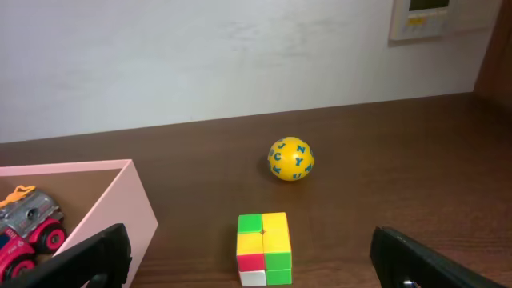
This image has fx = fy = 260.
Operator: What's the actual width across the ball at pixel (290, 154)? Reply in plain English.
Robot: Width-wise, the ball at pixel (290, 154) comes in at 6.3 cm.
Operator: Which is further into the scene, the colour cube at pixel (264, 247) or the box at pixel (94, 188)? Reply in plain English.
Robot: Of the colour cube at pixel (264, 247) and the box at pixel (94, 188), the one farther from the camera is the box.
